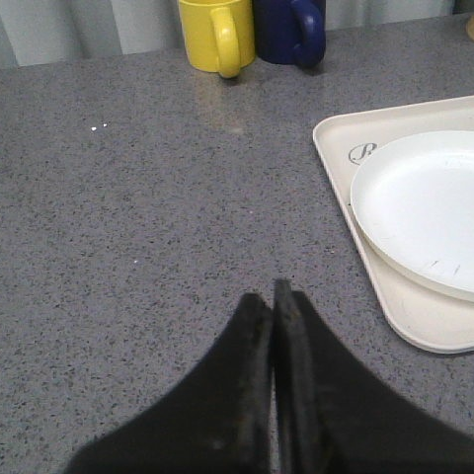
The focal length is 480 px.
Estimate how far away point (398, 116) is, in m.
0.485
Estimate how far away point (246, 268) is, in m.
0.353
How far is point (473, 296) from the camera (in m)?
0.313
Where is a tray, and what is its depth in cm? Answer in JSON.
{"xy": [440, 323], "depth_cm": 30.9}
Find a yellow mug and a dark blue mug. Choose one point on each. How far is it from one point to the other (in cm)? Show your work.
Yellow mug: pixel (218, 35), depth: about 52.5 cm
Dark blue mug: pixel (288, 25), depth: about 55.9 cm
Gap in the image plane: about 8.0 cm
Depth gap = 55.9 - 52.5 = 3.4 cm
Total distance = sqrt(gap in the image plane^2 + depth gap^2) = sqrt(8.0^2 + 3.4^2) = 8.7 cm
